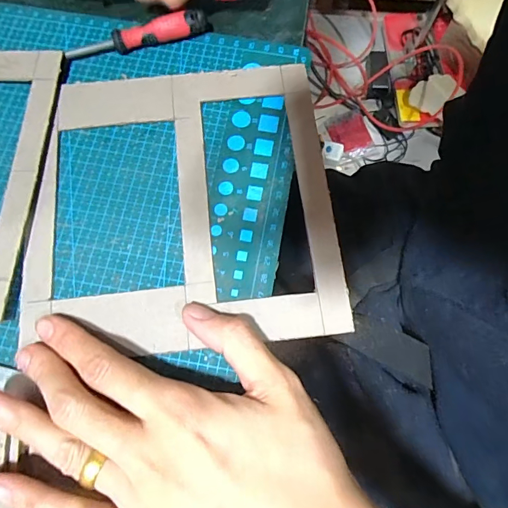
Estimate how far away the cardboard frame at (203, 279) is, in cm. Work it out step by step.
Edge pixels: (20, 292), (348, 292)
Actual size ≈ 18.6 cm
Size in the image = 348 - 20 = 328 px
Focal length ≈ 400 px
Distance = focal length · actual size / size in the image = 400 · 18.6 / 328 = 22.7 cm
